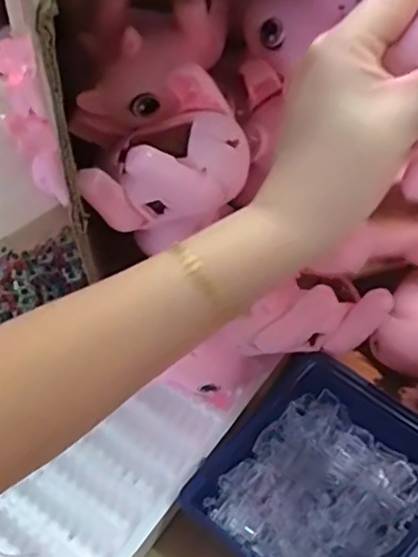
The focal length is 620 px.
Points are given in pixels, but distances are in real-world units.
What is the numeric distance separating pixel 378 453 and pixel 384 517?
0.047m

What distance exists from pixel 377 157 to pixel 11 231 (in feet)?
1.615

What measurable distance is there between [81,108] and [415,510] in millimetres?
376

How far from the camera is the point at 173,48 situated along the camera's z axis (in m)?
0.429

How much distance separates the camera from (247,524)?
432 millimetres

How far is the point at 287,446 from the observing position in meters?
0.491

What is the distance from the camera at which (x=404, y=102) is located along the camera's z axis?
0.274 metres

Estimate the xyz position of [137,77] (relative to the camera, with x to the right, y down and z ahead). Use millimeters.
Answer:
(-50, -129, 420)

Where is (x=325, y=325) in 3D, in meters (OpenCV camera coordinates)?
(0.079, 0.037, 0.455)

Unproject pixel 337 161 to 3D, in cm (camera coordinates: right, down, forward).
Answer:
(5.2, -4.7, 27.9)

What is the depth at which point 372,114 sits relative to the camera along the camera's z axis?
274 mm

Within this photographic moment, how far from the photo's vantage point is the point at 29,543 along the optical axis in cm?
44.2

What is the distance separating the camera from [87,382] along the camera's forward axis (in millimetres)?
277

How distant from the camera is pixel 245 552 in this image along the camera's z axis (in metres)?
0.419

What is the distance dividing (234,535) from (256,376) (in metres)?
0.139

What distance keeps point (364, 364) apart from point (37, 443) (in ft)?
1.117

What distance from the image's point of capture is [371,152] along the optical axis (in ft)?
0.923
